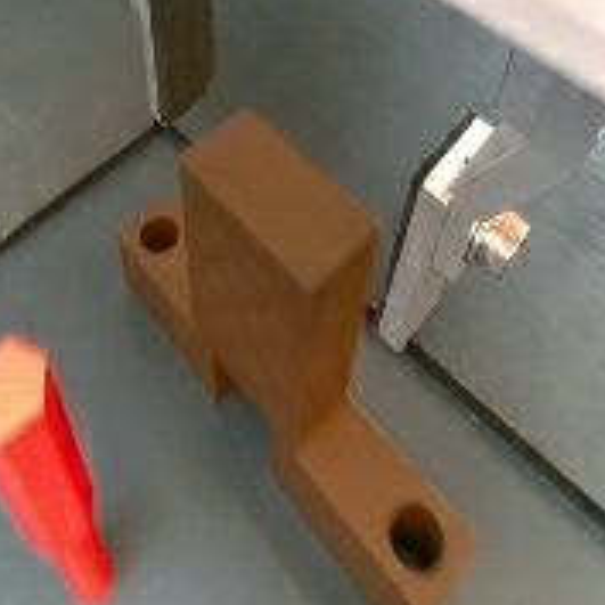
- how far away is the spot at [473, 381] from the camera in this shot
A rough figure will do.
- Around 25 centimetres
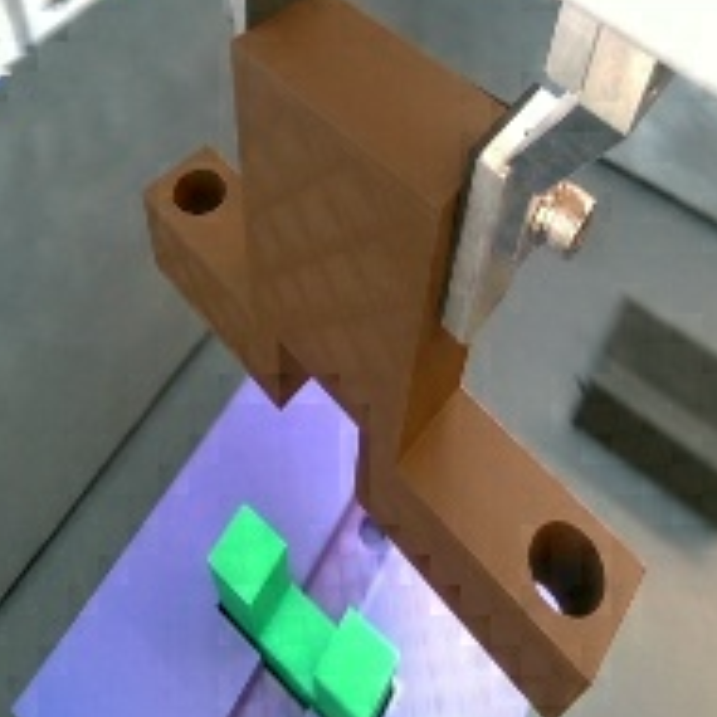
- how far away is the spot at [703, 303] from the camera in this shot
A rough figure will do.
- Around 53 centimetres
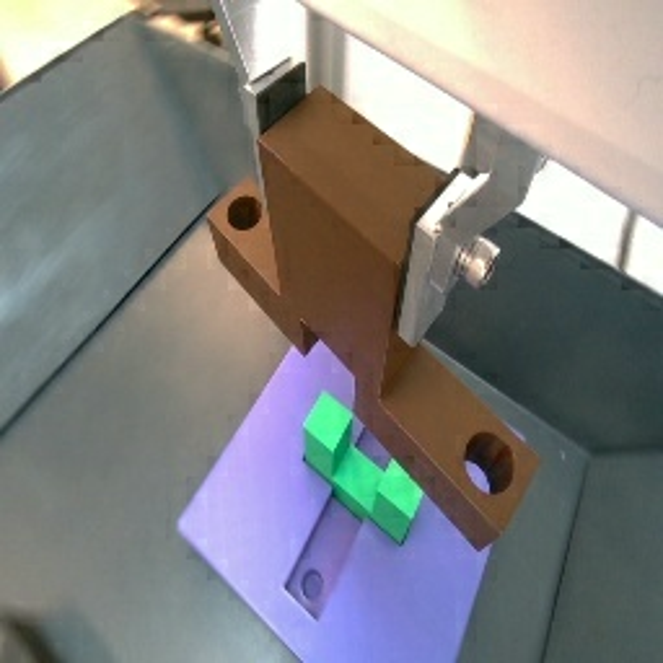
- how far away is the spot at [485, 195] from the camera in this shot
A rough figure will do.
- Around 10 centimetres
